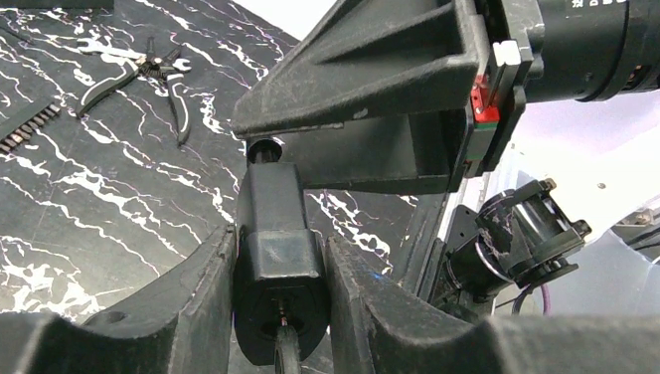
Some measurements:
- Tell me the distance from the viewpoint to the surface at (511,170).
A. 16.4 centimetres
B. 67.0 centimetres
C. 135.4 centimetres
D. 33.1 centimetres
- B
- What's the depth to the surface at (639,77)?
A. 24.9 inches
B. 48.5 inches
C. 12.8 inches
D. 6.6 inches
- D
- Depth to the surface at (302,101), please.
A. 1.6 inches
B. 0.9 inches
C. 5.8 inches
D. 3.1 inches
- C
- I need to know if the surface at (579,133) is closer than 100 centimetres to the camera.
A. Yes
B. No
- A
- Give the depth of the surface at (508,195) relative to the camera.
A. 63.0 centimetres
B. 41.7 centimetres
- B
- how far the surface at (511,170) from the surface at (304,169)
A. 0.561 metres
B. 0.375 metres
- A
